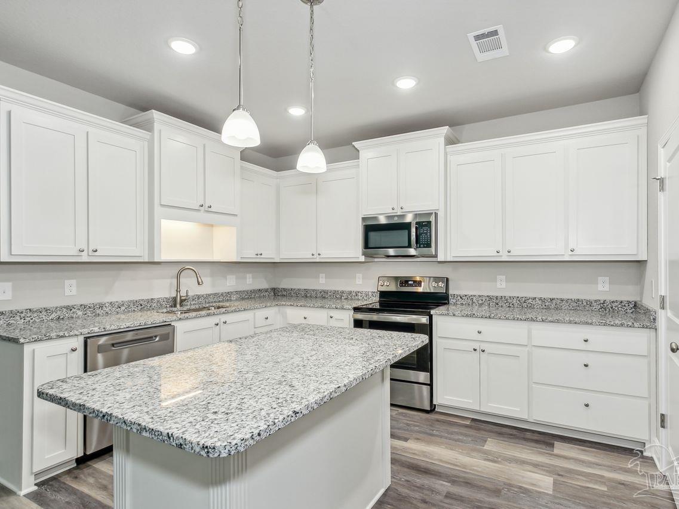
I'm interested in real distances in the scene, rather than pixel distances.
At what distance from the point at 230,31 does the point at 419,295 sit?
2779 mm

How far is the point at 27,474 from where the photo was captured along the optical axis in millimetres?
2297

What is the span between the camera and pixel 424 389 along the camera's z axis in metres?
3.33

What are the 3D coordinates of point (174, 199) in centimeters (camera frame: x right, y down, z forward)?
(-138, -47, 329)

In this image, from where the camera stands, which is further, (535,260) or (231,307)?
(231,307)

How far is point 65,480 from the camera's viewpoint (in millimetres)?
2411

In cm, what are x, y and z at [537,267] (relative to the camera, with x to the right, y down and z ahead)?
(178, 12, 339)

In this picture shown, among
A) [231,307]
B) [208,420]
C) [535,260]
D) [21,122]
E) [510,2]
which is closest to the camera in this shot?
[208,420]

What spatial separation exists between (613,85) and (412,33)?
179cm

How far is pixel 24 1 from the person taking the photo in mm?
2046

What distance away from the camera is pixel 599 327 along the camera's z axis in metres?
2.67

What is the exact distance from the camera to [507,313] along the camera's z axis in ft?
10.1

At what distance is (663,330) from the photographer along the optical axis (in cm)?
226

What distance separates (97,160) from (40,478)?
208 centimetres

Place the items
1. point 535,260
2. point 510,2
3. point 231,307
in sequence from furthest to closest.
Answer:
point 231,307, point 535,260, point 510,2

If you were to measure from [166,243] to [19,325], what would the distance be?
1.33 metres

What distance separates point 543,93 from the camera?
3054mm

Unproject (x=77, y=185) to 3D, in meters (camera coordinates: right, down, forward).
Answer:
(-1.80, -0.48, 2.73)

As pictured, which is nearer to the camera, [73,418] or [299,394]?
[299,394]

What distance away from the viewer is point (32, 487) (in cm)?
232

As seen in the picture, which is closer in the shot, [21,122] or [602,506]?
[602,506]

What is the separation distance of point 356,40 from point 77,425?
2.98 meters

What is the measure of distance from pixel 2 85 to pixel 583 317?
431 centimetres
